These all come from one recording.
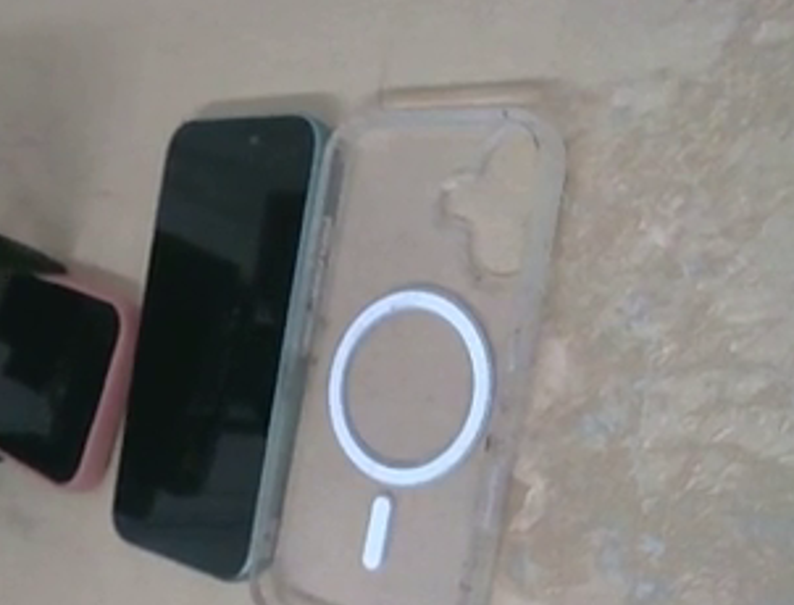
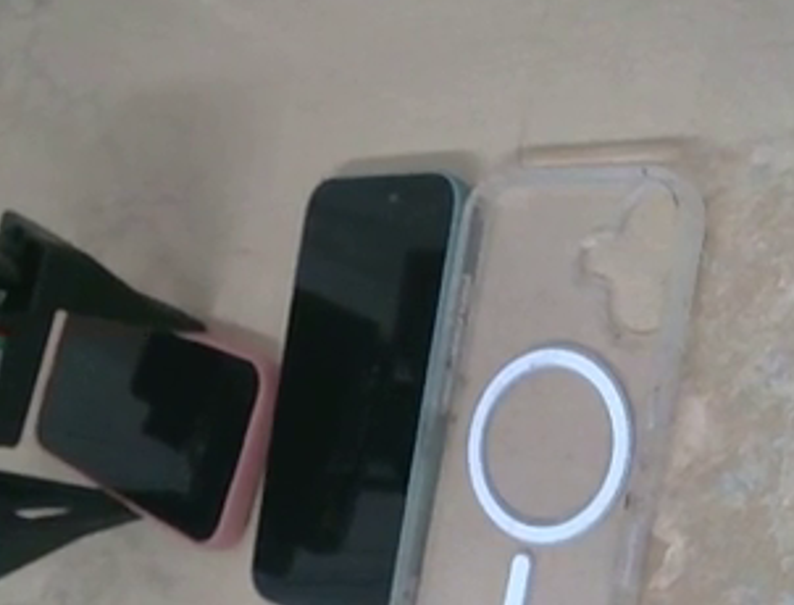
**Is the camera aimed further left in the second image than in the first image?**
yes

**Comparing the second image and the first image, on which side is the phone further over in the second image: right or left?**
right

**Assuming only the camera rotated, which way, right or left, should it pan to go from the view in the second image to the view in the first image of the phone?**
right

